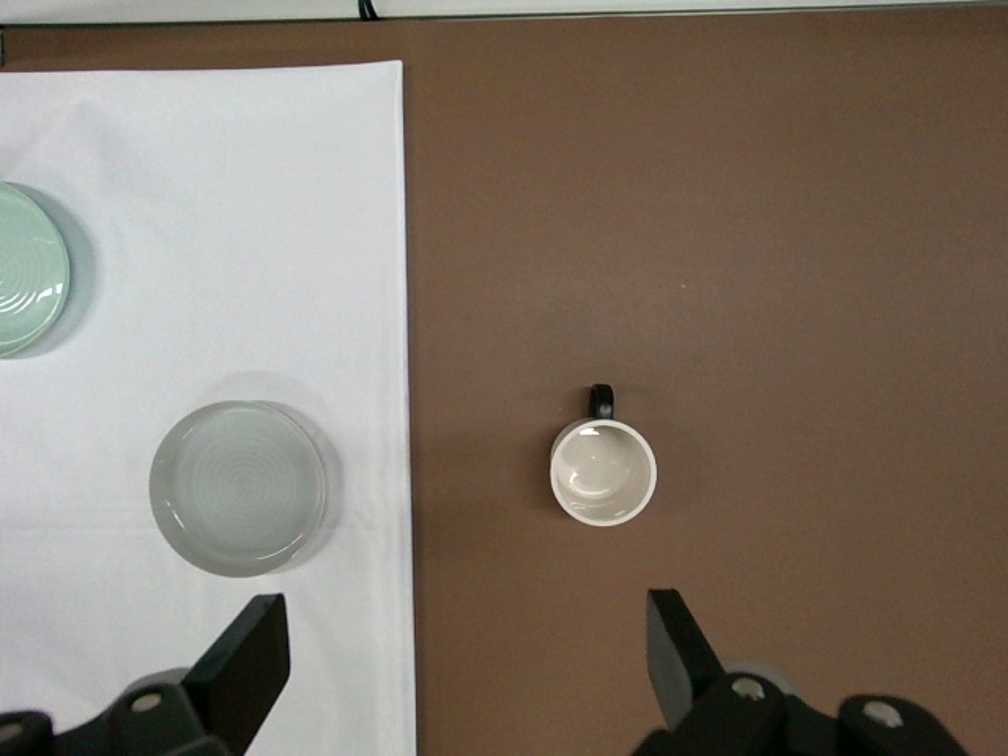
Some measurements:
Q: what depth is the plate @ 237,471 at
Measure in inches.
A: 25.0
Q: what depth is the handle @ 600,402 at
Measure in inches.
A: 23.2
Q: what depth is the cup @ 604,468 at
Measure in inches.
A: 24.6
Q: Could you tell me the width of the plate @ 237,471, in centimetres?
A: 18.6
